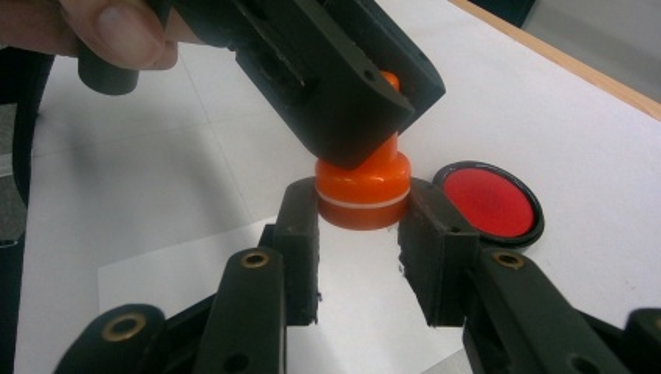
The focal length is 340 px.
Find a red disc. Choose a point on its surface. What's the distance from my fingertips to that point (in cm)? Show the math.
Where the fingertips would meet: at (356, 212), depth ≈ 11.2 cm
Red disc: at (487, 198), depth ≈ 20.9 cm
Ahead = object depth − fingertip depth = 20.9 − 11.2 = 9.7 cm
Right of the fingertips ≈ 8.9 cm
Down from the fingertips ≈ -0.1 cm
Total distance = √(ahead² + right² + down²) = √(9.7² + 8.9² + (-0.1)²) = 13.2 cm
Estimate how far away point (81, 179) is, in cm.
19.9
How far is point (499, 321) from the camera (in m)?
0.059
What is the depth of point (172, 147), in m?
0.226
